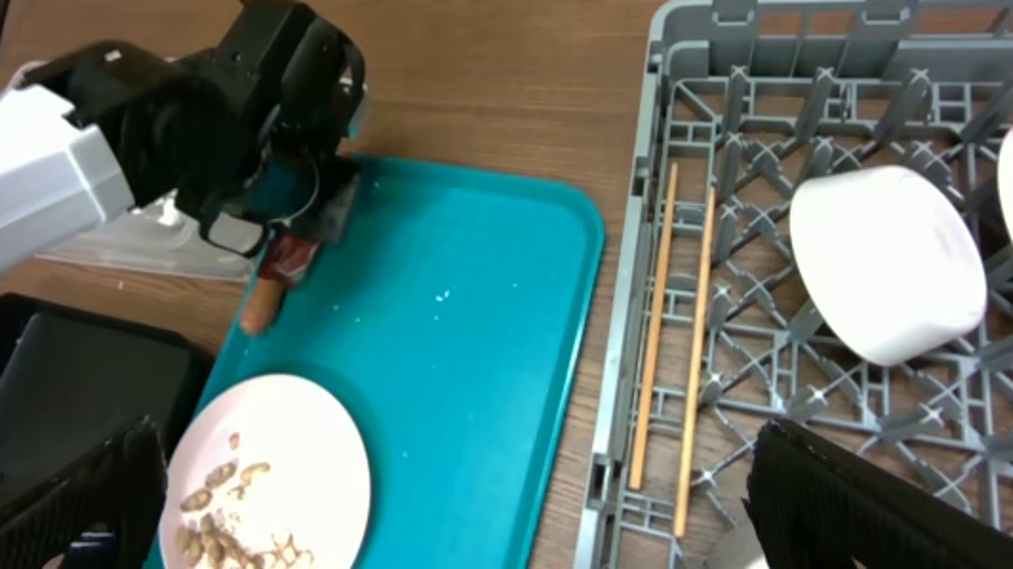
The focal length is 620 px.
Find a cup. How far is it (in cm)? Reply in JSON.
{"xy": [882, 238], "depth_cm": 32.8}
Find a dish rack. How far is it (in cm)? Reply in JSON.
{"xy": [920, 77], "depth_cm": 39.5}
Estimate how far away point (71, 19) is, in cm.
87.0
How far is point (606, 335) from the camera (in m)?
0.462
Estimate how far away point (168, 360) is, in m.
0.574
